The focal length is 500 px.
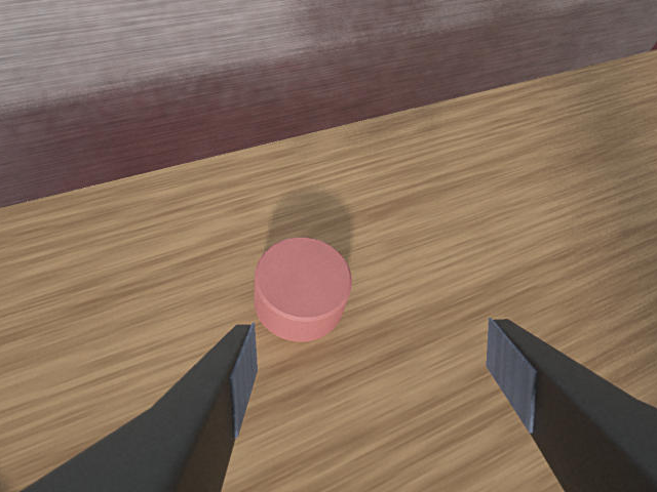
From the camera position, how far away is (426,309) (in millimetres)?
250

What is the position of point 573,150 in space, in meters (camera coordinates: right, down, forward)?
(0.161, -0.063, 0.333)

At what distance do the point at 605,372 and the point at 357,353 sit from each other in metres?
0.121

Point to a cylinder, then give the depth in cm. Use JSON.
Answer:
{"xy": [301, 288], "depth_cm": 21.9}

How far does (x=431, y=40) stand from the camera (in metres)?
0.625

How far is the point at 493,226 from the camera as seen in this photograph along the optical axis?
0.939 ft

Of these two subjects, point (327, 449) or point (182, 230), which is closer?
point (327, 449)

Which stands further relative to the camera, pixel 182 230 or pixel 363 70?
pixel 363 70

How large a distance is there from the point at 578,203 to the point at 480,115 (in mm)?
86

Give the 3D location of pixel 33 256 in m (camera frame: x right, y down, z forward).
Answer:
(-0.139, 0.005, 0.236)

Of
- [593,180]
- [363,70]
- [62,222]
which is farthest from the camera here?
[363,70]

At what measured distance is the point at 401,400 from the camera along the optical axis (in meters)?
0.222

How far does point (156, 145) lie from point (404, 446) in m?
0.459

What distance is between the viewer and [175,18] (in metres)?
0.454

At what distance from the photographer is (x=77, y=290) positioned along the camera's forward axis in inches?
9.05

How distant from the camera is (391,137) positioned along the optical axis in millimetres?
316

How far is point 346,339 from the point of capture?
23.4 cm

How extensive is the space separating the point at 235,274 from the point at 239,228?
2.8cm
